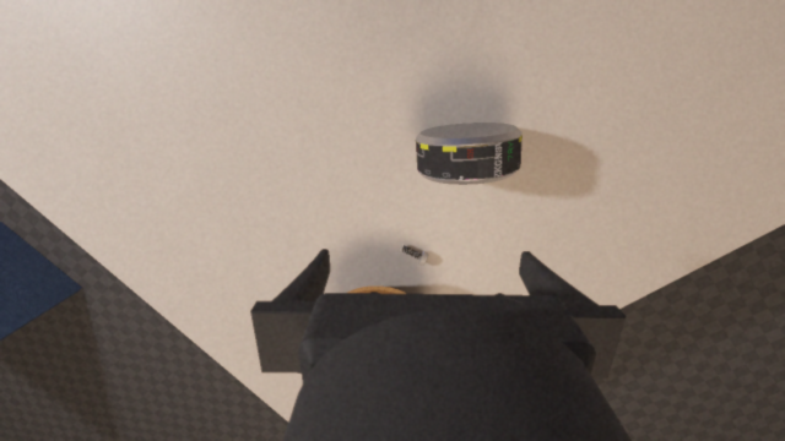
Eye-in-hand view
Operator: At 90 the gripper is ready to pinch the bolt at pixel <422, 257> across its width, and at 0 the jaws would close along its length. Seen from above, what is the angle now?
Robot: 27 degrees
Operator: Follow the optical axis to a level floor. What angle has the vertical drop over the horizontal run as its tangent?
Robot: 67 degrees
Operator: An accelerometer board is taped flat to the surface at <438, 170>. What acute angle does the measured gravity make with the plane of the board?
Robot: 54 degrees
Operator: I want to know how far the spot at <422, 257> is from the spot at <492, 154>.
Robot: 5.9 in
